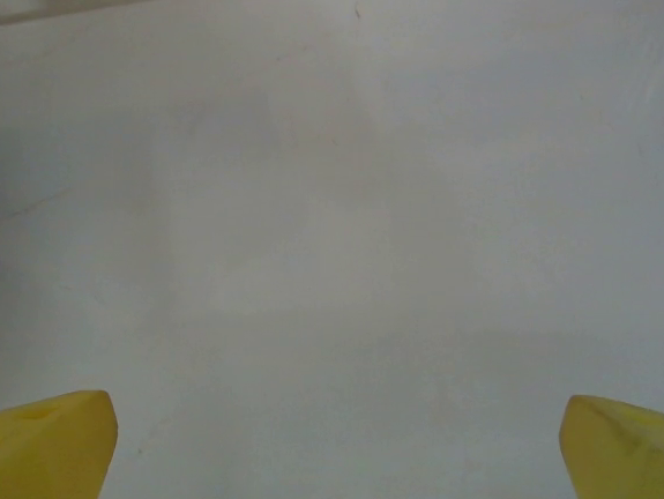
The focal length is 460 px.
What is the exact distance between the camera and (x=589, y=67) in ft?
0.811

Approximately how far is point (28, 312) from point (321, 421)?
137 millimetres

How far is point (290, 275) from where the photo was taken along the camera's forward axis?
0.606 ft

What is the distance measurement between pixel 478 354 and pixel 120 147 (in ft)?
0.712

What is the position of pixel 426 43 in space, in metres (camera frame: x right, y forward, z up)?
(0.059, 0.283, 0.129)

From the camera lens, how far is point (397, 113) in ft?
0.789

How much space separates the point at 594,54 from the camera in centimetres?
25.4

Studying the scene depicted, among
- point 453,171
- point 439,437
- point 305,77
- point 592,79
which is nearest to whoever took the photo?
point 439,437

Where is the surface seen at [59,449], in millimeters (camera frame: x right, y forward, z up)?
(-46, 76, -34)

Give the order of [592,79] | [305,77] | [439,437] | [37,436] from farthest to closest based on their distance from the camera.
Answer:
[305,77], [592,79], [439,437], [37,436]

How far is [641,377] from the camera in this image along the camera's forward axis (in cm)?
14.1

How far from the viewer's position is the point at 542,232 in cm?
18.1

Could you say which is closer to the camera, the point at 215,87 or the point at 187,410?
the point at 187,410

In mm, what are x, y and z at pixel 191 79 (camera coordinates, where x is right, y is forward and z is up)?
(-89, 287, 108)

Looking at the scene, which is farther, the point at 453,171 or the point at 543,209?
the point at 453,171

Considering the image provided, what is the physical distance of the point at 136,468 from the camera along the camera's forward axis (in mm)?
146

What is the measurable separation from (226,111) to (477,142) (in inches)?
5.51

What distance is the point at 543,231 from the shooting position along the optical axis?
18.1 centimetres

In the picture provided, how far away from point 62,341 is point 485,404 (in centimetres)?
16.2

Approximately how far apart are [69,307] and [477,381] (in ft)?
0.542

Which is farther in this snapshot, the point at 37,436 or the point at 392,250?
the point at 392,250

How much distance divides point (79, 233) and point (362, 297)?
0.142 meters

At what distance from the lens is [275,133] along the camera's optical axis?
0.799 ft
